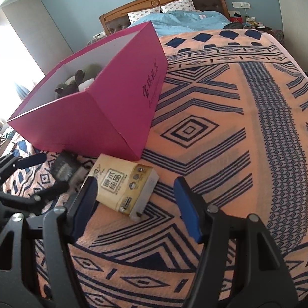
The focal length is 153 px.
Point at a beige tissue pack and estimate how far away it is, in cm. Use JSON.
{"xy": [124, 187], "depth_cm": 13.5}
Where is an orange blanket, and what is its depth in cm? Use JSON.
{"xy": [227, 114], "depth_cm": 16.5}
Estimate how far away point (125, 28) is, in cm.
169.4
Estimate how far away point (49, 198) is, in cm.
16.4
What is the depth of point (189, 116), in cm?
19.1
